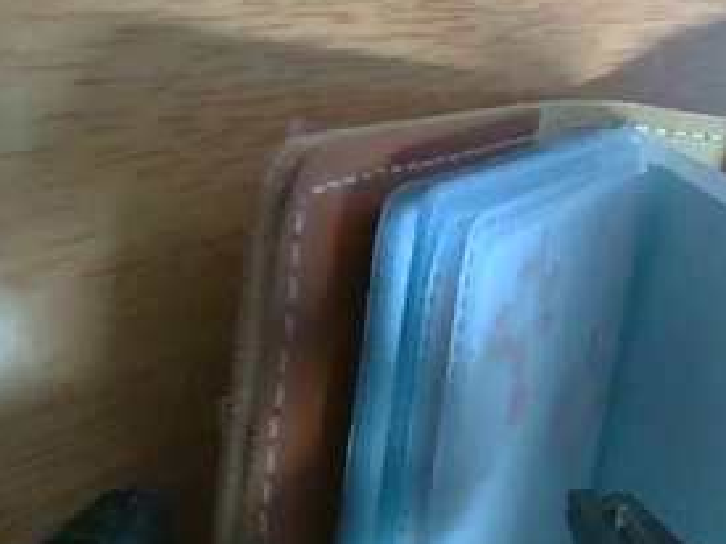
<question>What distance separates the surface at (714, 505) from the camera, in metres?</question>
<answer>0.122 m</answer>
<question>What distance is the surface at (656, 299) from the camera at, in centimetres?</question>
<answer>12.2 cm</answer>
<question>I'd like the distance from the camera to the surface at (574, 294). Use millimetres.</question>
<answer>108 mm</answer>
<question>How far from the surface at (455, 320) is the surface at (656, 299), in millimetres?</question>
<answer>45 mm</answer>
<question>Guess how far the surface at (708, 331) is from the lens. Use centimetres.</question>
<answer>11.8 cm</answer>
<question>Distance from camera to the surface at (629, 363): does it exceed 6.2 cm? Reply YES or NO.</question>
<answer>YES</answer>
